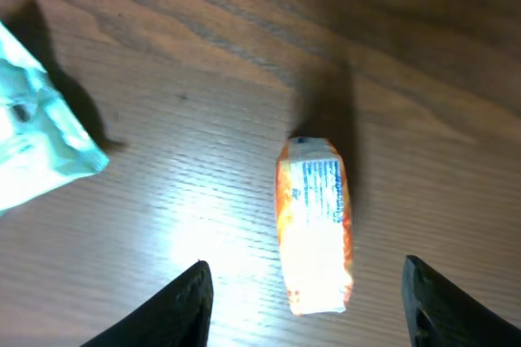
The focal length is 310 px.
If the image were rotated 90 degrees counterclockwise, would the orange packet at (311, 193) be below or above the pale teal plastic packet at (49, 154)?
=> above
In a left-right flipped copy of this picture, which side would the orange packet at (311, 193) be on relative to the pale teal plastic packet at (49, 154), right or left?
=> left
